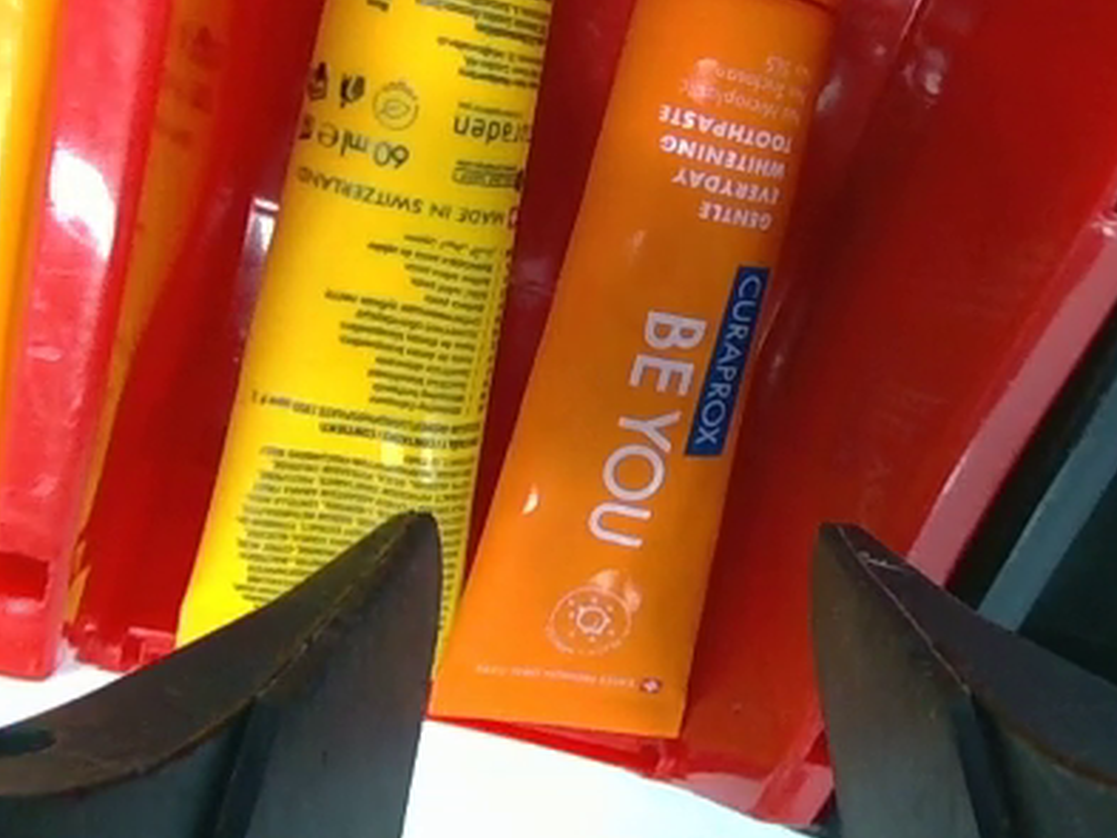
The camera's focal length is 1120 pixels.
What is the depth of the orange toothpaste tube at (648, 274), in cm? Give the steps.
Actual size ≈ 3.2 cm
Edges: (566, 256), (766, 301)
Size in pixels = √((766 − 566)² + (301 − 256)²) = 205 px
Distance from the camera = focal length × actual size / size in pixels = 1120 × 3.2 / 205 = 17.5 cm
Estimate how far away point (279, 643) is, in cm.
9.5
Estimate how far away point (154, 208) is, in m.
0.13
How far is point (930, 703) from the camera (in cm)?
8.7
